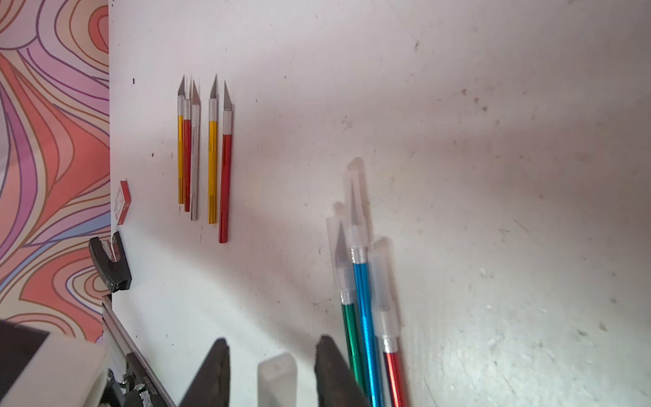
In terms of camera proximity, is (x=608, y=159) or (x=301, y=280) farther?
(x=301, y=280)

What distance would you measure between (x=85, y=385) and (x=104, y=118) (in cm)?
66.3

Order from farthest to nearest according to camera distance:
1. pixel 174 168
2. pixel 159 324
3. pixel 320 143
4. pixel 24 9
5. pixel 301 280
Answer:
1. pixel 24 9
2. pixel 159 324
3. pixel 174 168
4. pixel 301 280
5. pixel 320 143

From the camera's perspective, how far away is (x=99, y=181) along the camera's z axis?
594 mm

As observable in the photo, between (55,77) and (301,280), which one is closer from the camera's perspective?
(301,280)

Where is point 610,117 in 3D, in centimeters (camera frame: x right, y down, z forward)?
(9.6, -2.8, 12.3)

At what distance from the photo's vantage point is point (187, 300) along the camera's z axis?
0.35 metres

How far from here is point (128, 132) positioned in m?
0.47

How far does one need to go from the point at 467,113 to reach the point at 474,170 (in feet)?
0.08

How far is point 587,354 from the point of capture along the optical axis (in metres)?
0.13

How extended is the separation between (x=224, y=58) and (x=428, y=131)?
20.3cm

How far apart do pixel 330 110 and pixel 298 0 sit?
0.264ft

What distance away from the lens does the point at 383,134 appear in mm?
177

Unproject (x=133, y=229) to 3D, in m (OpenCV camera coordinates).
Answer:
(-0.311, 0.040, 0.470)

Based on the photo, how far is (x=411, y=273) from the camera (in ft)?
0.57

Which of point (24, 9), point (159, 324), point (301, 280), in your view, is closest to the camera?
point (301, 280)

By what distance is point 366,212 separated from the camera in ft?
0.62

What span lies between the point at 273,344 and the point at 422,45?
21.8 centimetres

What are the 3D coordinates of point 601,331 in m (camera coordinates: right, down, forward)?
(0.095, 0.041, 0.131)

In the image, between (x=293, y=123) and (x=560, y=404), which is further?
(x=293, y=123)

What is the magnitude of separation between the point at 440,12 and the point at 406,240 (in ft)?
0.34

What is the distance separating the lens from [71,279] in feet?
1.91

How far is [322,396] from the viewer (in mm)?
89
